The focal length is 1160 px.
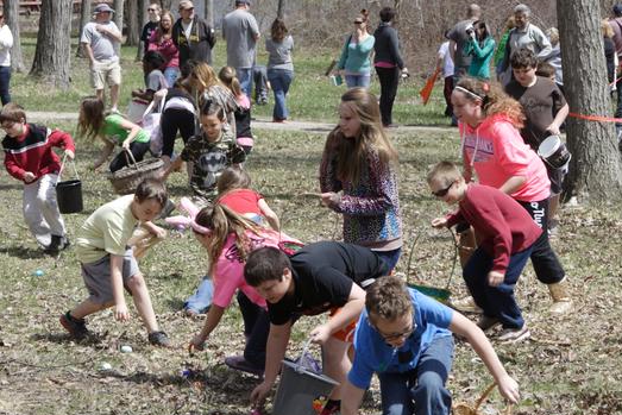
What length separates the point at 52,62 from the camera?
25.0m

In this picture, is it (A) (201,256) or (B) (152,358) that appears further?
(A) (201,256)

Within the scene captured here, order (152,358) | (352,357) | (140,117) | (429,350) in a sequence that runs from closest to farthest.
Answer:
(429,350)
(352,357)
(152,358)
(140,117)

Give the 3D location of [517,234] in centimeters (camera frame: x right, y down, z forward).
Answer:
(131, 17, 736)

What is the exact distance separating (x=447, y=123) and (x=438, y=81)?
791 cm

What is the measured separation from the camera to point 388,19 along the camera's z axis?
18.5 meters

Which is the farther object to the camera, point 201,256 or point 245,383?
point 201,256

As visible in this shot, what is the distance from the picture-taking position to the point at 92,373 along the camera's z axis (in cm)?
727

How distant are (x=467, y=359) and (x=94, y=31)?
12.9 m

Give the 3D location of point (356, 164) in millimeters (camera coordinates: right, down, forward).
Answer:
(265, -250, 6814)

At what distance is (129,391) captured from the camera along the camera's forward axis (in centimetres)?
692

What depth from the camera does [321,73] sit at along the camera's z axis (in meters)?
32.2

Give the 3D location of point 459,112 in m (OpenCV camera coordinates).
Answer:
(1.02, -0.65, 7.97)

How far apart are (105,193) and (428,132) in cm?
735

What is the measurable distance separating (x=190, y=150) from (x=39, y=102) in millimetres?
14109

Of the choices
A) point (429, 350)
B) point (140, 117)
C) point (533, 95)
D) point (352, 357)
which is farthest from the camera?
point (140, 117)

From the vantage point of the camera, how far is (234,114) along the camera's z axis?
40.1 ft

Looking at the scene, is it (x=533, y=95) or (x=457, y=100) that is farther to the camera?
(x=533, y=95)

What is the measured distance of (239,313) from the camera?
870 centimetres

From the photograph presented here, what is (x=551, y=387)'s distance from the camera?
272 inches

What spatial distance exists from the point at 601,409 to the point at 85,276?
348 cm

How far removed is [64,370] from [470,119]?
3.16 m

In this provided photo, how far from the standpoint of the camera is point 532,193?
794 cm
